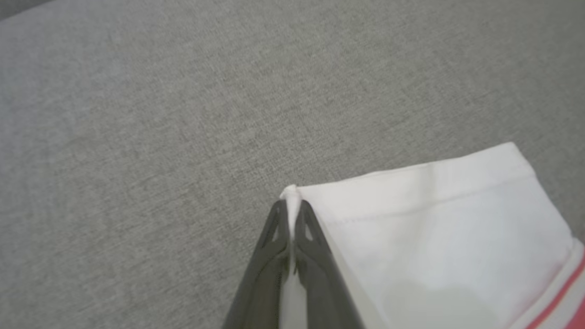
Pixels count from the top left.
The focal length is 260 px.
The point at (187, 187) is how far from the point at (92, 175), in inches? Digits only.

1.5

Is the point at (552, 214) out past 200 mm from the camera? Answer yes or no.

No.

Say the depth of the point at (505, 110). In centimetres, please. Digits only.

13.1

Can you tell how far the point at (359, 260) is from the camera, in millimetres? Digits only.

95

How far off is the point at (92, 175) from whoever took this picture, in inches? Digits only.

4.0

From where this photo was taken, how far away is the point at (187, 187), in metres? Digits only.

0.102

